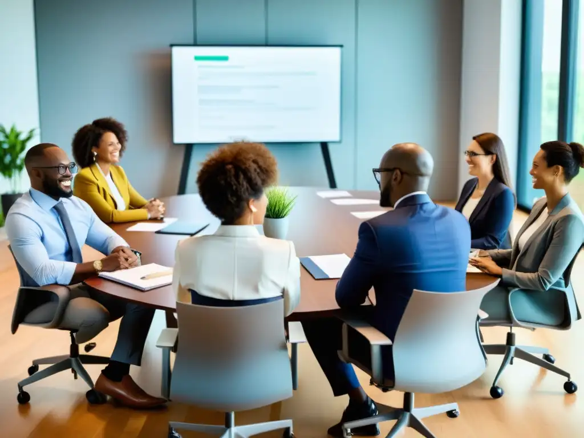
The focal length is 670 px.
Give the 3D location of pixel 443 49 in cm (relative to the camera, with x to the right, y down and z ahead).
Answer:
(185, -208, 816)

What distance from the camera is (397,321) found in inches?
87.2

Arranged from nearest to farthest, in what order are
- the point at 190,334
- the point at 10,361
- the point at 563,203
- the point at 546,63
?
the point at 190,334, the point at 563,203, the point at 10,361, the point at 546,63

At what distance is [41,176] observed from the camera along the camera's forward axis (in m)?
2.81

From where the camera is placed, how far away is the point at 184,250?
2.12 meters

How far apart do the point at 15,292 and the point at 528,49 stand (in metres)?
5.80

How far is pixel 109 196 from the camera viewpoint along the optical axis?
3.93 m

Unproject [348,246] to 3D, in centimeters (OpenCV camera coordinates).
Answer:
(26, 13, 312)

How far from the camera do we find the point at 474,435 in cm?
265

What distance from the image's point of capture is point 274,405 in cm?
295

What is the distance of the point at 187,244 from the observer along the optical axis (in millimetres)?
2125

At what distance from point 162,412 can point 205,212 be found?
5.20 ft

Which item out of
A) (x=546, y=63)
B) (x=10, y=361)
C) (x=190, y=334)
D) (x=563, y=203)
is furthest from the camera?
(x=546, y=63)

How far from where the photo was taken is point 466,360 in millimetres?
2287

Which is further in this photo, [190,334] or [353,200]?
[353,200]

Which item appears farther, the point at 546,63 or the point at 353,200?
the point at 546,63

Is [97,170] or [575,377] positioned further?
[97,170]

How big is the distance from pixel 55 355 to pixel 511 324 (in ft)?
7.47

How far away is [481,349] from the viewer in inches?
93.3

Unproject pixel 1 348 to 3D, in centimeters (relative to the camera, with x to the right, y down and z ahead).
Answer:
(-157, 70, 360)

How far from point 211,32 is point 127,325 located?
18.5ft

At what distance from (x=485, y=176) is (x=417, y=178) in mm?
1372

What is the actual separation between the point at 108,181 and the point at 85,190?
0.22 metres
